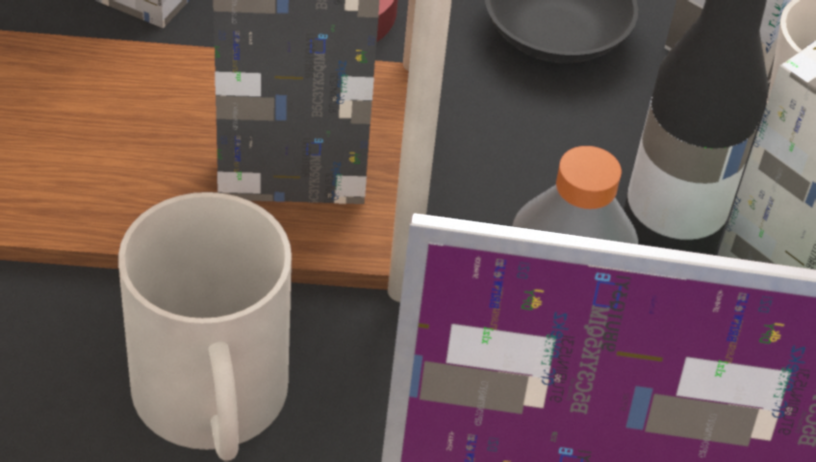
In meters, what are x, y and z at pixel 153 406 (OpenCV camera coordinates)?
(-0.134, 0.092, 0.859)

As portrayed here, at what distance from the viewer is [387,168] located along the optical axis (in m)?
1.001

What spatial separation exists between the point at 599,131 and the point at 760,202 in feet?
0.498

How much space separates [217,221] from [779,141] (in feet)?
1.014

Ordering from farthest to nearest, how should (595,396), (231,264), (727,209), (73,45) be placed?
(73,45)
(727,209)
(231,264)
(595,396)

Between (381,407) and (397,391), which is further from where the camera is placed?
(381,407)

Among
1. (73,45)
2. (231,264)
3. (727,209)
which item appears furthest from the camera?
(73,45)

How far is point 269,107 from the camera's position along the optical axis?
3.007 ft

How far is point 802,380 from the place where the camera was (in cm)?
72.8

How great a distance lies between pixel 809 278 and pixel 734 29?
0.629 feet

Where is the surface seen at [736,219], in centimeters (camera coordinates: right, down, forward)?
(19.2, -0.6, 95.6)

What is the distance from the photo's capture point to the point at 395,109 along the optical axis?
1.035 m

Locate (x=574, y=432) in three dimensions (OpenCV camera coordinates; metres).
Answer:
(0.078, 0.094, 0.761)

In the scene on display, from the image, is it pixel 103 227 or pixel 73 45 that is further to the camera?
pixel 73 45

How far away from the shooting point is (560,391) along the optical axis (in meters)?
0.747

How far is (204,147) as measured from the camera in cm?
100.2

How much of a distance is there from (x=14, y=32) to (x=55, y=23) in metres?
0.035

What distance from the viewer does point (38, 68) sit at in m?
1.037

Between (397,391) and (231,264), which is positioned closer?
(397,391)

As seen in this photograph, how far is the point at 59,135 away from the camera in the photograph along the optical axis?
39.37 inches

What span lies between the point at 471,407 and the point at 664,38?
1.450 feet

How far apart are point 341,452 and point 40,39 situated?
36.1 centimetres

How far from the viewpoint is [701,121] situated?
0.874 m
